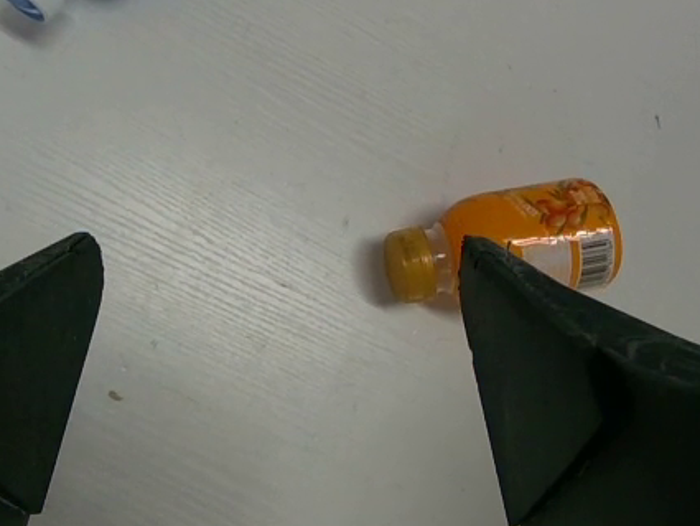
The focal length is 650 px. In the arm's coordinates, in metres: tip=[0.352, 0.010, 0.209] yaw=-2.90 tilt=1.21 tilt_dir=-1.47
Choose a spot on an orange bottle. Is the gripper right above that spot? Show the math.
Orange bottle: pixel (560, 225)
Where the gripper would land: (158, 319)
Gap right in the image: about 0.193 m
Gap up in the image: about 0.048 m
Image right, in the arm's axes = (cos(yaw), sin(yaw)) = (cos(-2.90), sin(-2.90)) = (-0.971, -0.239)
Image up, in the arm's axes = (-sin(yaw), cos(yaw)) = (0.239, -0.971)
Move = gap right * image right + gap up * image up = 0.193 * (-0.971, -0.239) + 0.048 * (0.239, -0.971) = (-0.176, -0.093) m
New position = tip + move = (0.352, 0.010) + (-0.176, -0.093) = (0.176, -0.083) m
Distance to move = sqrt((-0.176)^2 + (-0.093)^2) = 0.199 m
Lined up (within 0.02 m)? 0.199 >= 0.02, so no
